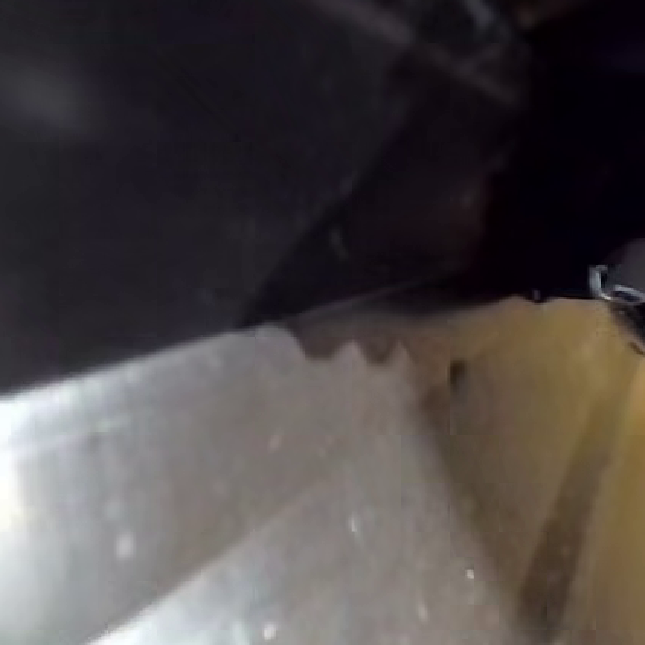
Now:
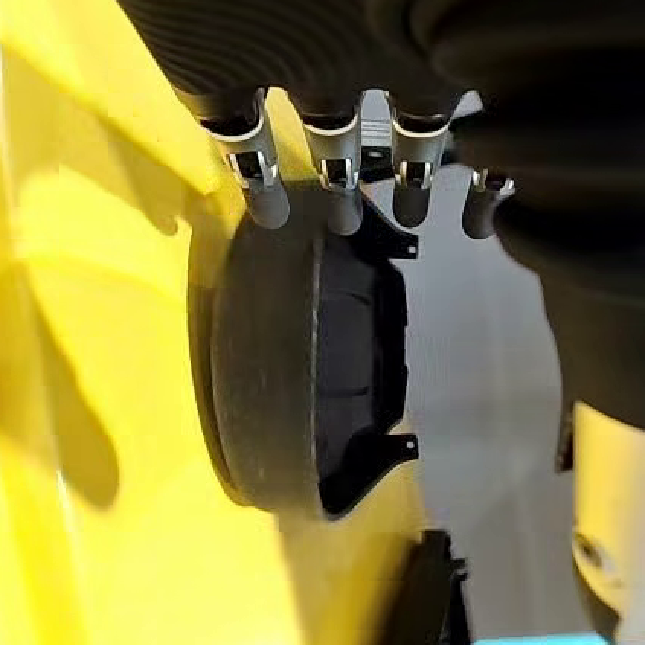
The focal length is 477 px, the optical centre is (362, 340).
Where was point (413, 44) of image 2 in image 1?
on the gripper
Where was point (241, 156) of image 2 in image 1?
moved
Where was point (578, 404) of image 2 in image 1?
on the gripper
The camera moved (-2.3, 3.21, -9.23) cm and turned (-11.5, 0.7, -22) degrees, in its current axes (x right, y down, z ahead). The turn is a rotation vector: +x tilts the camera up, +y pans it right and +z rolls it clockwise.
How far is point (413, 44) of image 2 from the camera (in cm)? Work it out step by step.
Match in image 1: it moves with the camera, so can't triangulate
Estimated depth ~ 6.4 cm
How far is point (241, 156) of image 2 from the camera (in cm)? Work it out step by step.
Match in image 1: it moved, so can't triangulate
Estimated depth ~ 13.4 cm
